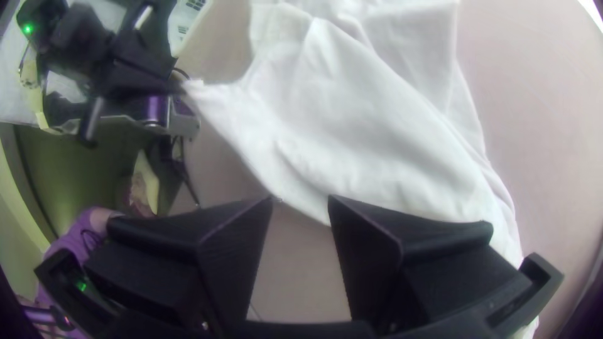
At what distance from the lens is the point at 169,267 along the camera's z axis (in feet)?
0.12

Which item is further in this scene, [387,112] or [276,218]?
[276,218]

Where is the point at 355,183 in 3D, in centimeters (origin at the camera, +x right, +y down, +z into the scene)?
(4.6, 3.4, 17.8)

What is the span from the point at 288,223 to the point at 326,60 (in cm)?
20.4

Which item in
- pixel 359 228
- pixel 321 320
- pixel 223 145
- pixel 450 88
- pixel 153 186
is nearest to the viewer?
pixel 359 228

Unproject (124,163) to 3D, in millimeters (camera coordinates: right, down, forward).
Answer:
(-1961, 217, 1781)

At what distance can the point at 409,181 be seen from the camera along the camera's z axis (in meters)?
0.17

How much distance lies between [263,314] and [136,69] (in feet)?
1.32

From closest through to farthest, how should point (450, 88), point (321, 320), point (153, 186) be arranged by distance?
point (450, 88) < point (321, 320) < point (153, 186)

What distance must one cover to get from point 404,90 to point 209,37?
0.46 meters

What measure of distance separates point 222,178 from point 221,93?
0.730 feet

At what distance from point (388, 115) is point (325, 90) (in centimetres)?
6.5

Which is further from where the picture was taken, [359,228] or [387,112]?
[387,112]

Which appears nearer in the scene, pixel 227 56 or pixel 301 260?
pixel 301 260

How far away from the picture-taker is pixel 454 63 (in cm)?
16.3

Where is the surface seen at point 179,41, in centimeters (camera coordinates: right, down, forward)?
(-44.2, -37.1, 62.2)

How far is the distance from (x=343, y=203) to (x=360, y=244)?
0.068 feet

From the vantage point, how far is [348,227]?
0.248 feet

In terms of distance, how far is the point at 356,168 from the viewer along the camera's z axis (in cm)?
18.3

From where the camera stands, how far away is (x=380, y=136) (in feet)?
0.58

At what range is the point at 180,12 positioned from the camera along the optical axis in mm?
704

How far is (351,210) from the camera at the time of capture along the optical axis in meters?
0.07

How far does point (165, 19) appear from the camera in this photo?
27.55 inches
